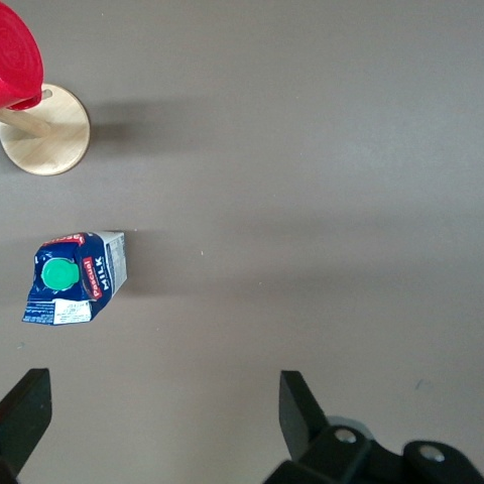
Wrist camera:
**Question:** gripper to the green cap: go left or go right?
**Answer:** I'm going with left.

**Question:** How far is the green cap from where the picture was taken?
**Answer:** Close to 38.6 cm.

